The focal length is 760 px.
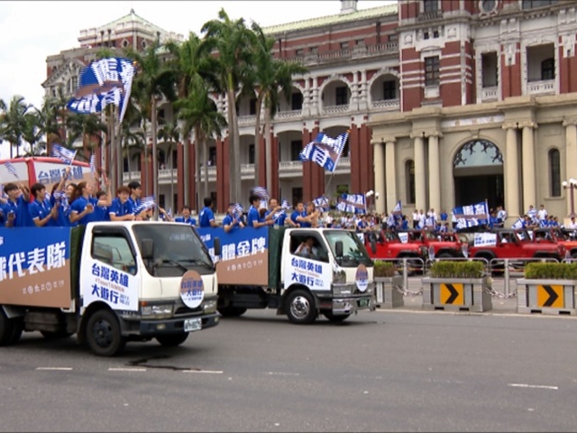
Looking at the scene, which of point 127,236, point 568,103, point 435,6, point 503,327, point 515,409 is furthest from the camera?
point 435,6

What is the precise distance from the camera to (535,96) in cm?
4198

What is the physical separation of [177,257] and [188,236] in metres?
0.54

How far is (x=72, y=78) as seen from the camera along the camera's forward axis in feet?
246

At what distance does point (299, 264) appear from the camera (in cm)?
1543

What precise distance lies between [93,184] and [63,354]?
4820 millimetres

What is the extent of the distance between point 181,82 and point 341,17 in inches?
1116

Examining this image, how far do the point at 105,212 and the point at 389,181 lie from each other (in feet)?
115

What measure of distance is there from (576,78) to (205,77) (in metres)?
24.7

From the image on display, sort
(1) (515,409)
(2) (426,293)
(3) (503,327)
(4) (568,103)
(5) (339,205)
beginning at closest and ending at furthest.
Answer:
(1) (515,409) → (3) (503,327) → (2) (426,293) → (5) (339,205) → (4) (568,103)

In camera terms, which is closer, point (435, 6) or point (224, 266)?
point (224, 266)

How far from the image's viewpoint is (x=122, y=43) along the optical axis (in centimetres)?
7763

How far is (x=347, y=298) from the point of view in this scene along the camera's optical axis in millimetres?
15165

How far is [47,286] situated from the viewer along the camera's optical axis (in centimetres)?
1166

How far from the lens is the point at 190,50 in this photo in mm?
44400

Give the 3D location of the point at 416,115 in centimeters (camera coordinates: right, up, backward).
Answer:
(742, 581, -4427)

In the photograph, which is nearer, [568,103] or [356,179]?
[568,103]

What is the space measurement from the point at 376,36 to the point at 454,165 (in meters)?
24.8

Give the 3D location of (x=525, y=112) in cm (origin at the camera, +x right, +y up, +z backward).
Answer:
(1283, 565, -4166)

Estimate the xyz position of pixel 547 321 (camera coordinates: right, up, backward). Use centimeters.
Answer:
(538, -218, -1597)

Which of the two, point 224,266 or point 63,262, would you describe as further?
point 224,266

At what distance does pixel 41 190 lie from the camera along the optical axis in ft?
40.8

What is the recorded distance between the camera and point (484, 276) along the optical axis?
1807 cm
